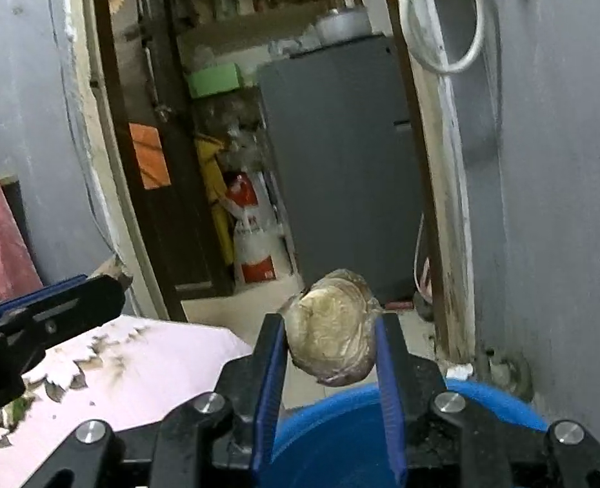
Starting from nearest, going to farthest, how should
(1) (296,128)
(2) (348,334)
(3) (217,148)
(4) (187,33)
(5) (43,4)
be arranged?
(2) (348,334) → (5) (43,4) → (1) (296,128) → (3) (217,148) → (4) (187,33)

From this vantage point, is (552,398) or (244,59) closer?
(552,398)

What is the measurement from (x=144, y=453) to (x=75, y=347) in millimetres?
391

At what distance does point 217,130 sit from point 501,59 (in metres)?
1.387

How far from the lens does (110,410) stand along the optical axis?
305 millimetres

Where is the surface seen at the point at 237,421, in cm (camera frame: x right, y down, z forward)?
(-1.4, 3.8, 7.9)

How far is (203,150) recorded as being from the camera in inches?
64.60

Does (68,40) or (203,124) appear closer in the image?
(68,40)

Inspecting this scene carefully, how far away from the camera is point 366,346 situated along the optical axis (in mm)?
117

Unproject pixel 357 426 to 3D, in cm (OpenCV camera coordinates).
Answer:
(5.8, 19.3, 38.5)

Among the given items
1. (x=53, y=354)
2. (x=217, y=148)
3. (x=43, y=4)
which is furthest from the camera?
(x=217, y=148)

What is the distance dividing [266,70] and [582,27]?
33.08 inches

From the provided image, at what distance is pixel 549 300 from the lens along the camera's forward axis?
0.675 meters

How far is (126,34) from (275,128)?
911 mm

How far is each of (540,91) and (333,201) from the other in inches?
28.06

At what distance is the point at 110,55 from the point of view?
77.4 cm

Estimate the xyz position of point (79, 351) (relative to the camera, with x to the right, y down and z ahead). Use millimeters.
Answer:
(-246, 120, 380)

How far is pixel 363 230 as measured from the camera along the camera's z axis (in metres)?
1.213

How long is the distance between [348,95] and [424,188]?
38.7cm

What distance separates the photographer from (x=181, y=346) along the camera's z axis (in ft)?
1.331

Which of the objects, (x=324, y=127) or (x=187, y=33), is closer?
(x=324, y=127)

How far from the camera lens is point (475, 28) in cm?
67.3

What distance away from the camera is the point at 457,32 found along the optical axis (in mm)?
678
